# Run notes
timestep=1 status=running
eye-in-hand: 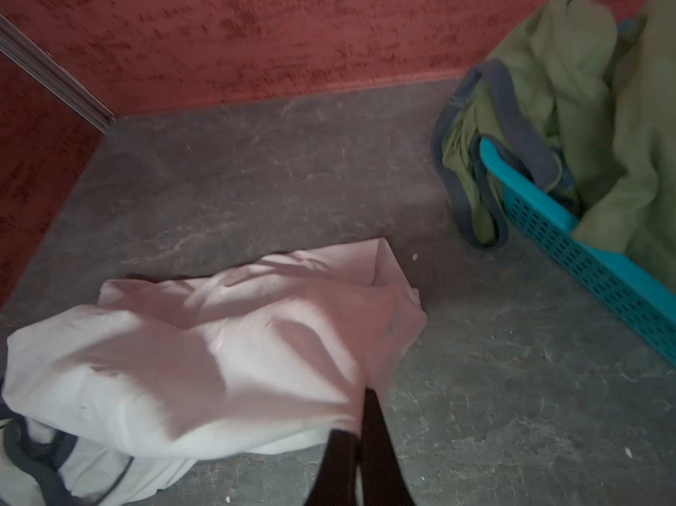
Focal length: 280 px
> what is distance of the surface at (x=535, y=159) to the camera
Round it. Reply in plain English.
It's about 21 centimeters away.
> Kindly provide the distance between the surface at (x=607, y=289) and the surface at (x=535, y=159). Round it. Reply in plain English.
Best guess: 13 centimeters.
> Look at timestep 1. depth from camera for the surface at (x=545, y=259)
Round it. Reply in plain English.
The camera is 29 centimeters from the surface at (x=545, y=259).
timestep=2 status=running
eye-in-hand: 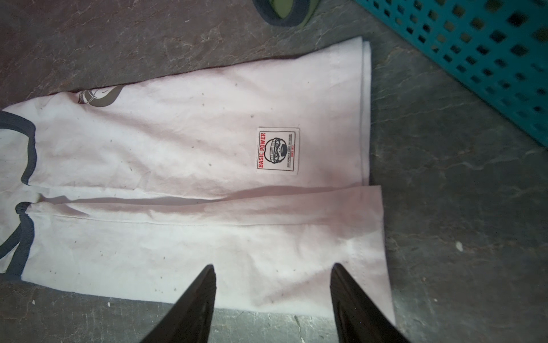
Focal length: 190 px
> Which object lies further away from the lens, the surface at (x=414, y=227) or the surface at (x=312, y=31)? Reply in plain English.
The surface at (x=312, y=31) is more distant.
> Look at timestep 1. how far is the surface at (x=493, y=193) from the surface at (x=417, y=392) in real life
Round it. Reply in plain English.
The distance is about 20 centimeters.
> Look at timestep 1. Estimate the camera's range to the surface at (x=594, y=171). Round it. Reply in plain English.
Approximately 20 centimeters.
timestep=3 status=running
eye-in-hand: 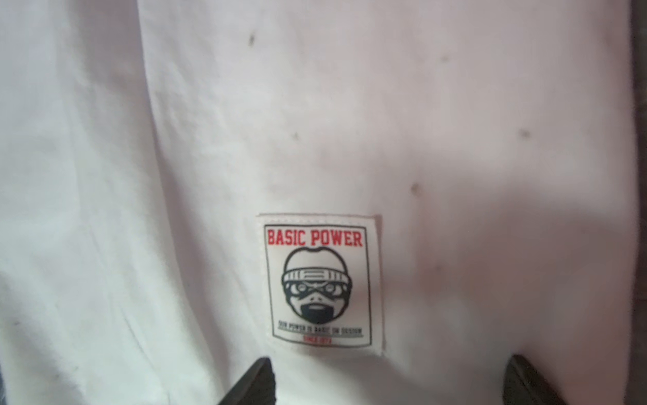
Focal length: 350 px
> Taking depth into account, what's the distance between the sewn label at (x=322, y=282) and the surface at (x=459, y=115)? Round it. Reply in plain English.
I get 6 centimeters.
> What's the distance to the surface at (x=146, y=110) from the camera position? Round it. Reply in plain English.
Roughly 11 centimeters from the viewpoint.
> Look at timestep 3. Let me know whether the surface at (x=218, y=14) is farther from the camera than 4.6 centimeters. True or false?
true
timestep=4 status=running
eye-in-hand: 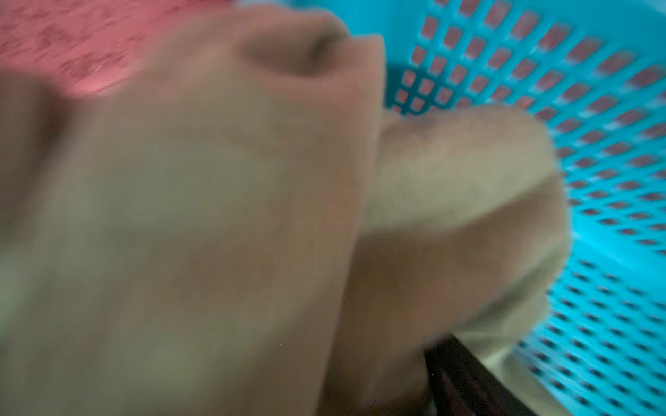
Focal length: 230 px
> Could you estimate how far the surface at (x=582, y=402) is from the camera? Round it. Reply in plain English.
Looks like 15 centimeters.
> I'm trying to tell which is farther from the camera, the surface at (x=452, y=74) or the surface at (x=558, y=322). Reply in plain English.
Looks like the surface at (x=558, y=322).
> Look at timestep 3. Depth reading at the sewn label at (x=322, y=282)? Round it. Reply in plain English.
Estimated at 11 centimeters.
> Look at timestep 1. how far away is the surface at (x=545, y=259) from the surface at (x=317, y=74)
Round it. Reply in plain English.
About 44 centimeters, straight-line.
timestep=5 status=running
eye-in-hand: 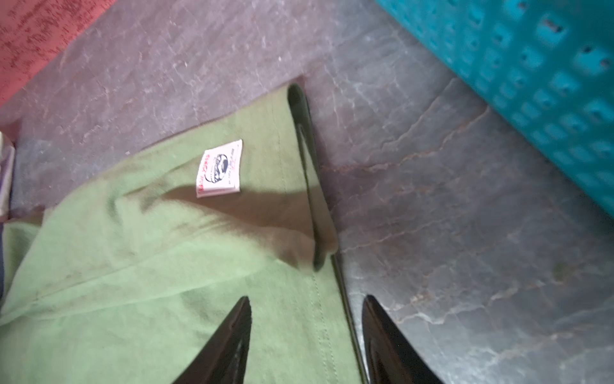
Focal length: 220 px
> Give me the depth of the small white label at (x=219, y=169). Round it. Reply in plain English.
Roughly 17 centimeters.
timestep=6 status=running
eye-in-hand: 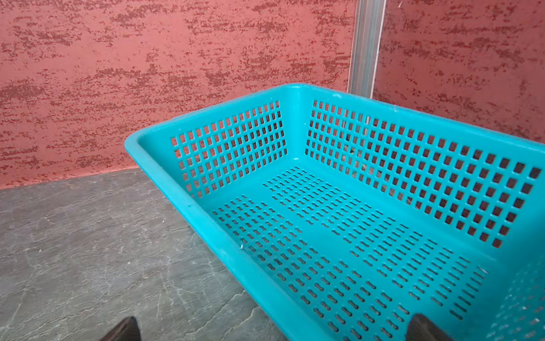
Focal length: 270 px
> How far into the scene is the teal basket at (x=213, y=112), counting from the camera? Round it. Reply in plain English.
Close to 33 centimeters.
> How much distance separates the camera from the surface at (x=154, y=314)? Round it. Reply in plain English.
23 centimeters.
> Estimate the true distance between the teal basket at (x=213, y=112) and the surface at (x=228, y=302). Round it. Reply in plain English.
Looks like 20 centimeters.
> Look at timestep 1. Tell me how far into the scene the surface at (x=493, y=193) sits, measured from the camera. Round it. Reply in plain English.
About 29 centimeters from the camera.
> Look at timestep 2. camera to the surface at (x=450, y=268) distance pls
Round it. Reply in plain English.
Roughly 14 centimeters.
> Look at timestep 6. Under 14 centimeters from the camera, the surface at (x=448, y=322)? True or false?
false
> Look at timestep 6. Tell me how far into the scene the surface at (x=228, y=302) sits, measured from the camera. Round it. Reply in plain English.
The depth is 24 centimeters.
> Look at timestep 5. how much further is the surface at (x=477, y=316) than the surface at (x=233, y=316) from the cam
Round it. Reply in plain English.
3 centimeters more distance.
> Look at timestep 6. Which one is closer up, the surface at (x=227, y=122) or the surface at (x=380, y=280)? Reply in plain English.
That would be the surface at (x=380, y=280).
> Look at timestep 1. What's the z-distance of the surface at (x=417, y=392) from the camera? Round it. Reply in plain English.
Looks like 28 centimeters.
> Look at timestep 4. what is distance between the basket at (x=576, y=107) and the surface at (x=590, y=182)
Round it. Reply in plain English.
About 5 centimeters apart.
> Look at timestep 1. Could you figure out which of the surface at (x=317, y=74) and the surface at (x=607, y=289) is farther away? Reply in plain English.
The more distant is the surface at (x=317, y=74).
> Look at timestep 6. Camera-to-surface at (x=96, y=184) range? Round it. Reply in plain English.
40 centimeters or so.
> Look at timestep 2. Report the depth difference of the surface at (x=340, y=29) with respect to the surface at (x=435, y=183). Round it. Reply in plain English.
Roughly 3 centimeters farther from the camera.
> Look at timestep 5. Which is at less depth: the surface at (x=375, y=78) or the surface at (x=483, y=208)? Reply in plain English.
The nearer one is the surface at (x=483, y=208).
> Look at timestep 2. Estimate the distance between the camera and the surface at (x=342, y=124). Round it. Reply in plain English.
17 centimeters.
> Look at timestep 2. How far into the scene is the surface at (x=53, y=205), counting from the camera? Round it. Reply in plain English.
25 centimeters or so.
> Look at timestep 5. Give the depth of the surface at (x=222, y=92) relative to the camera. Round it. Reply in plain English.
Its depth is about 19 centimeters.
